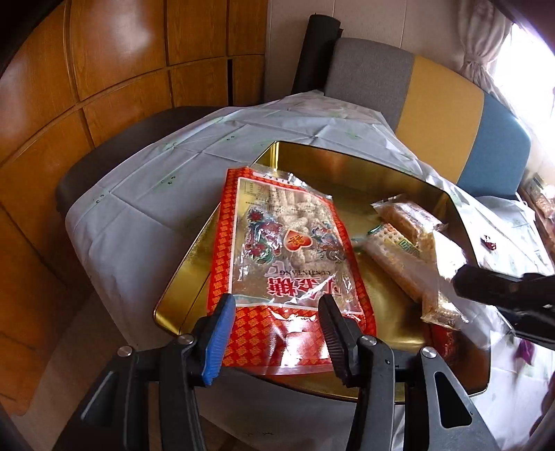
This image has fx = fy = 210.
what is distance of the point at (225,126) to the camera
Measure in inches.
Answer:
17.2 in
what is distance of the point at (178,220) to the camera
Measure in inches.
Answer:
9.7 in
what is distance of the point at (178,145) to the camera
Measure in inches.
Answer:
14.9 in
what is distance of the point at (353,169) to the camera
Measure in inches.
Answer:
10.9 in
